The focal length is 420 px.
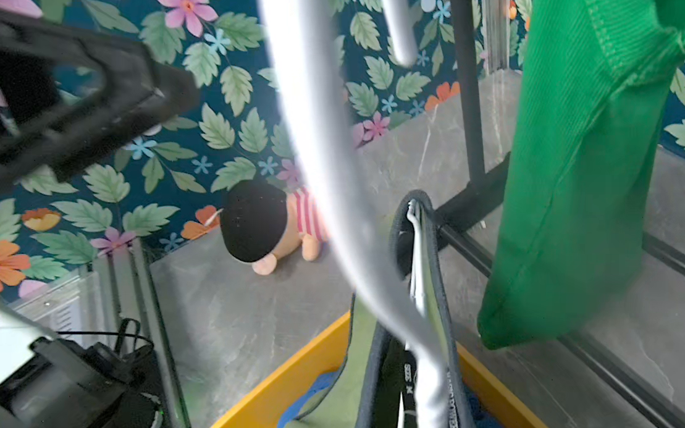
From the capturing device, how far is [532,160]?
0.228 m

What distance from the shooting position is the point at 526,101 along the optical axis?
0.698 feet

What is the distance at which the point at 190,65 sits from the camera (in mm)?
674

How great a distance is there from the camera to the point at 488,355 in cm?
43.3

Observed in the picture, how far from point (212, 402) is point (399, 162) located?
1.431ft

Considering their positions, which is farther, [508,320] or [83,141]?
[508,320]

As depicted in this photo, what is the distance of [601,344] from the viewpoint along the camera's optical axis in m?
0.399

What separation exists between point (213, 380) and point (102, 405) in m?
0.128

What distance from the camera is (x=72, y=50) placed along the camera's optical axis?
0.476 ft

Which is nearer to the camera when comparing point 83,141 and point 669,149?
point 83,141

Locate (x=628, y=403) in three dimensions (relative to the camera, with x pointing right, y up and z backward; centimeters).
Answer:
(28.0, -17.4, -35.1)

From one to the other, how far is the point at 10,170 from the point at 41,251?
0.684 metres

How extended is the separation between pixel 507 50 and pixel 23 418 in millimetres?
868

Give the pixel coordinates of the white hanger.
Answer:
(315,135)

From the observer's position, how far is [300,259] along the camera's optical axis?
24.68 inches

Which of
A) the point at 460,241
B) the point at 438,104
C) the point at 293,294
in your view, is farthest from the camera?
the point at 438,104

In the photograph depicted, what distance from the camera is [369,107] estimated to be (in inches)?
32.32

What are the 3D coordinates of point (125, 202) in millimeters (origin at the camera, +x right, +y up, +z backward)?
(-328, 14, -738)
